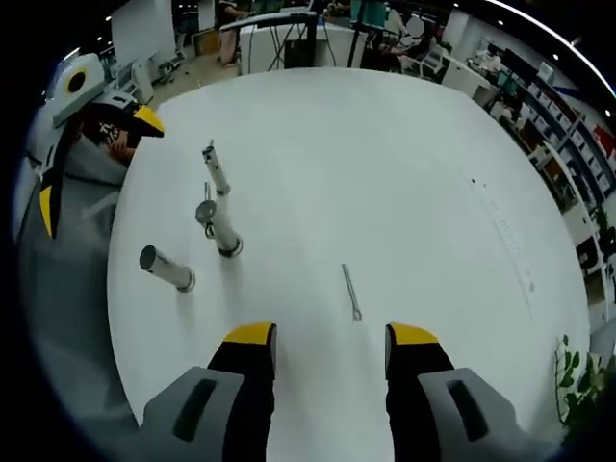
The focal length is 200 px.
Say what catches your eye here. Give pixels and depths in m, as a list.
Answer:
- cotter pin [351,292]: 0.182 m

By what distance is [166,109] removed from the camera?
0.313m

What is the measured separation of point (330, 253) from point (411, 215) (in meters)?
0.113

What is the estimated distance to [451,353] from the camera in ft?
0.520

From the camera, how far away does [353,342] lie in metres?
0.162

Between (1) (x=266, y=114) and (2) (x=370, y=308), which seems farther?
(1) (x=266, y=114)

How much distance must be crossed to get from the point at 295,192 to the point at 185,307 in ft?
0.559

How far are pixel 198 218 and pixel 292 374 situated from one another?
0.481 ft

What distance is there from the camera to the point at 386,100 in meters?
0.368

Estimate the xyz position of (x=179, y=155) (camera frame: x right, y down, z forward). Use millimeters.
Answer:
(-217, -125, 243)

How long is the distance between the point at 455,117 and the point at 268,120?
19.46 inches

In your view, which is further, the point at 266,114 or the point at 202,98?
the point at 202,98

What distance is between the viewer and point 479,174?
29.6 centimetres

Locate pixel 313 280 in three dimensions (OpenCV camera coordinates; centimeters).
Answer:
(-0.6, 4.0, 18.4)

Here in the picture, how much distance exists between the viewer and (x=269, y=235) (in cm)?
20.0

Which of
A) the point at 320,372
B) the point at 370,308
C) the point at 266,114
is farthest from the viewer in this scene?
the point at 266,114

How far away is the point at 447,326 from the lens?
17.2 cm

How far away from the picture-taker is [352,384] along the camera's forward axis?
0.473ft
